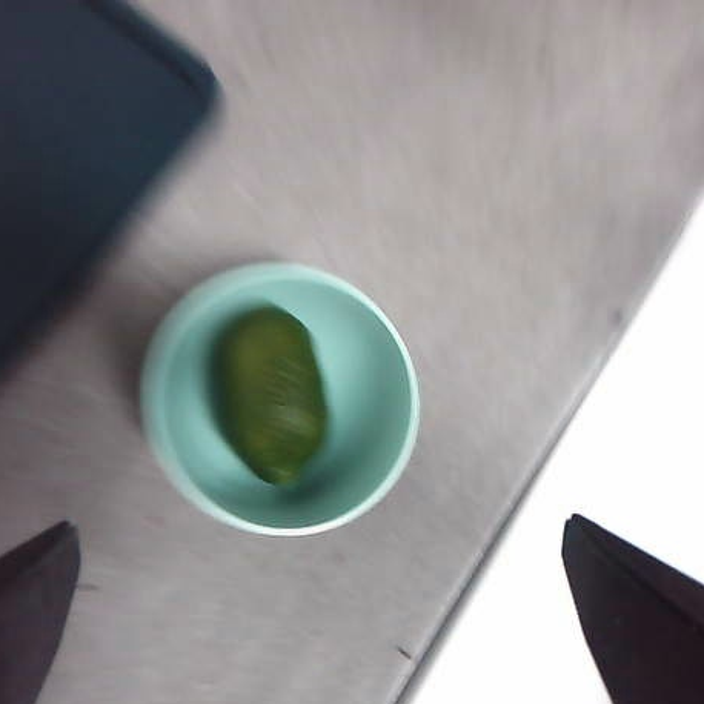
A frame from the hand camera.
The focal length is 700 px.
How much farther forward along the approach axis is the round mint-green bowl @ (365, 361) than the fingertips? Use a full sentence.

Only counting the approach direction, the round mint-green bowl @ (365, 361) is forward of the fingertip plane by 0.22 meters.

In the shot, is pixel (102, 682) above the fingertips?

No.

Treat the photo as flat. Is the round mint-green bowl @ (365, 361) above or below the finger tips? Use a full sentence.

In the photo, the round mint-green bowl @ (365, 361) is above the finger tips.

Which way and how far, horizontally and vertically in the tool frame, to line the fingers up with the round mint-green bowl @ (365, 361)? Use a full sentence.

In gripper coordinates, pointing the fingers straight at the round mint-green bowl @ (365, 361) calls for a shift of 0.02 meters right and 0.05 meters down.

